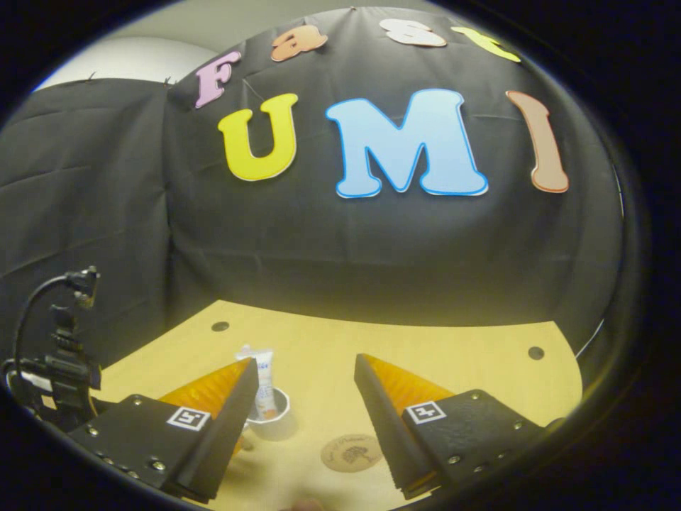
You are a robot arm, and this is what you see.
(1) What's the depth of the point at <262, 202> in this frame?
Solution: Somewhere near 608 mm.
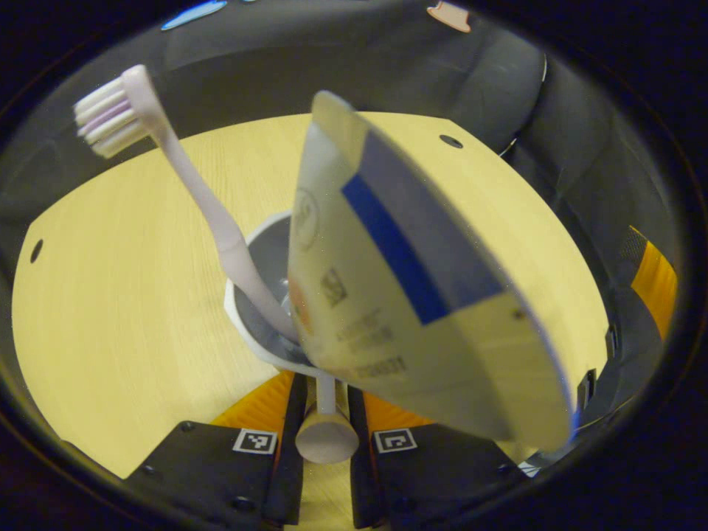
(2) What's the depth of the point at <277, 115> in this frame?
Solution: Somewhere near 356 mm.
